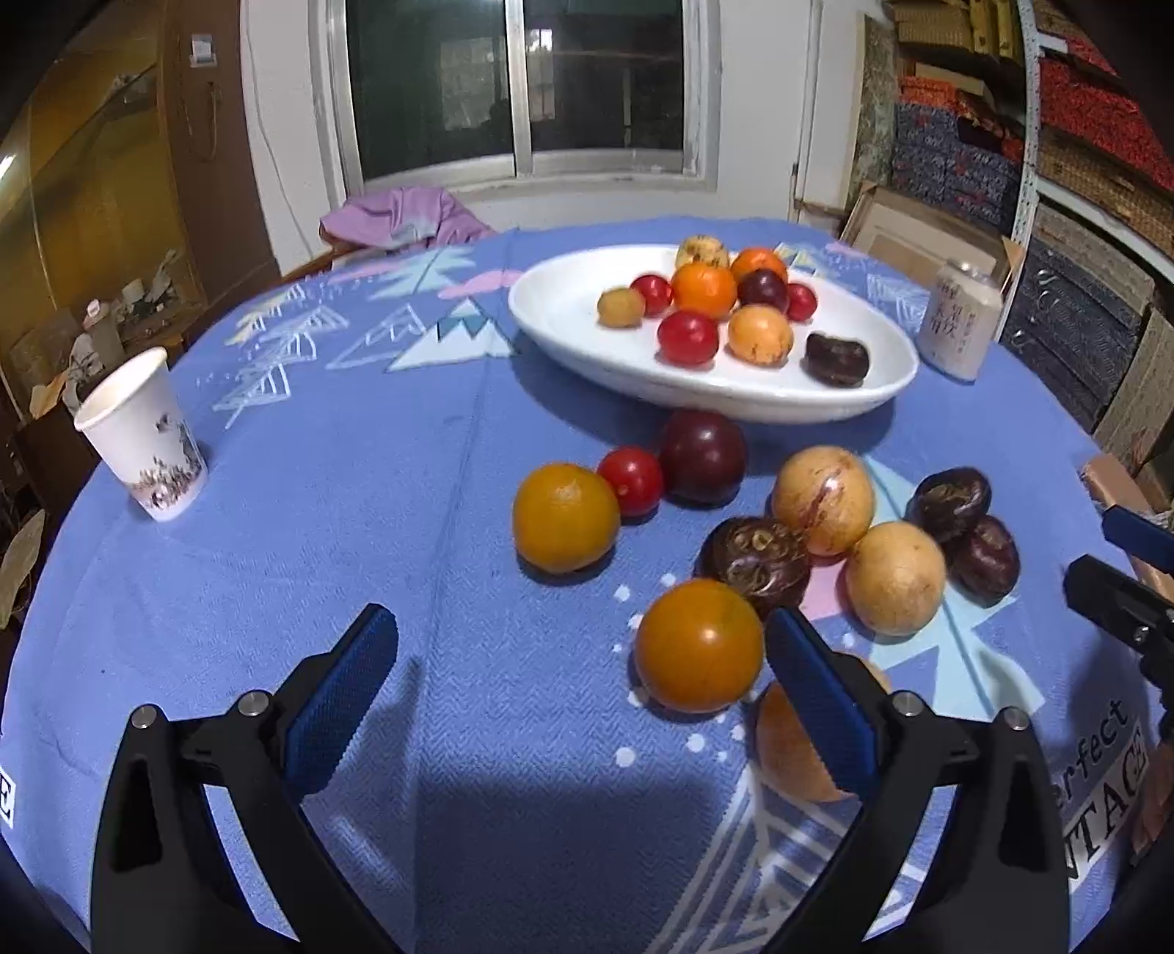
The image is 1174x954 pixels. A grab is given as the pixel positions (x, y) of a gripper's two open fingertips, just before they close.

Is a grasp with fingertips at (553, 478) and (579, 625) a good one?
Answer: Yes

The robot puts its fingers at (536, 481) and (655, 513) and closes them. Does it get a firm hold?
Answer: No

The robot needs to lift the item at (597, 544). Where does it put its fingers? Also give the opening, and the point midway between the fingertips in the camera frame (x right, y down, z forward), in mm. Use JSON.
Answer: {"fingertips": [[506, 523], [632, 567]], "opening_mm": 50, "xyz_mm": [-5, 22, 161]}

